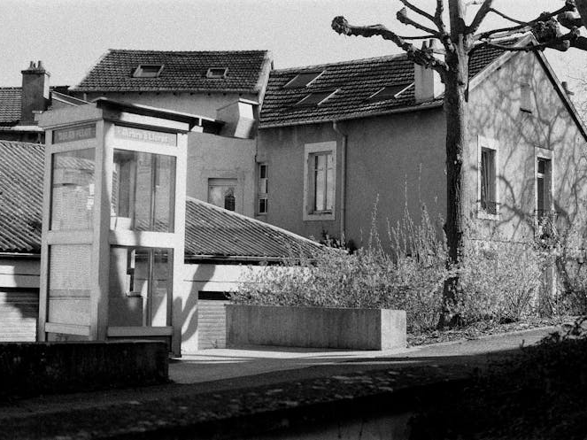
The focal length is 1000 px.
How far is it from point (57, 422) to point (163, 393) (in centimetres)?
389

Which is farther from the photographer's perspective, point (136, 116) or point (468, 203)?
point (468, 203)

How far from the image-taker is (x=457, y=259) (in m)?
16.9

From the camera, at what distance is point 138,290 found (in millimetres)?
13143

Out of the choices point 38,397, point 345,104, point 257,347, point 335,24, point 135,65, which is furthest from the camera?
point 135,65

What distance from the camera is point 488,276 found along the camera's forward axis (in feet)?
54.2

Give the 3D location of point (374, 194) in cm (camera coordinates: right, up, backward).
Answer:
(235, 74, -2888)

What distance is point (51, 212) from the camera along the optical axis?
44.1ft

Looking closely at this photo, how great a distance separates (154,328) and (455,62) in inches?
311

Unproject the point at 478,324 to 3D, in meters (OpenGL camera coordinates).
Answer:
(2.97, -1.68, -16.09)

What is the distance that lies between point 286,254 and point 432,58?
36.3 feet

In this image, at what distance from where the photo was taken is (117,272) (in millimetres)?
12812

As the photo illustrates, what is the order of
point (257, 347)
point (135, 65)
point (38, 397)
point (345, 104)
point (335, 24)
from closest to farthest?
point (38, 397) < point (257, 347) < point (335, 24) < point (345, 104) < point (135, 65)

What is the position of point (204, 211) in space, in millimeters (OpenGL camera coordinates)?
(-2751, 272, -30744)

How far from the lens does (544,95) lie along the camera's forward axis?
102 feet

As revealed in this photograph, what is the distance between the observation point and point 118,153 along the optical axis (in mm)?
12929

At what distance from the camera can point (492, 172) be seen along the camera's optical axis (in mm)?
28617

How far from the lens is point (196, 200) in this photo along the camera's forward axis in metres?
31.6

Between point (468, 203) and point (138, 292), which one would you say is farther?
point (468, 203)

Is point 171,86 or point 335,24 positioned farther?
point 171,86

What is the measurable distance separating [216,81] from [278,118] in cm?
388

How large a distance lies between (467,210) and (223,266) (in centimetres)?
1091

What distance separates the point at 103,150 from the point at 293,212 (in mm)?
18776
